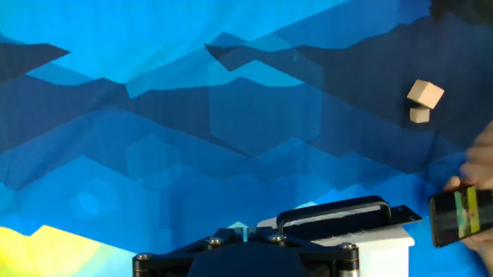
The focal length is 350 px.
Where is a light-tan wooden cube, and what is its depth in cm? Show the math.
Position in the image: (425, 93)
Opposite edges: (420, 104), (430, 83)
Span in the image = √((430 - 420)² + (104 - 83)²) = 23 px
Real span ≈ 3.2 cm
Depth = focal length × real span / span in the image = 350 × 3.2 / 23 = 48.7 cm
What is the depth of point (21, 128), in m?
0.49
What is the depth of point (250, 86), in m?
0.51
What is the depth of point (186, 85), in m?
0.50
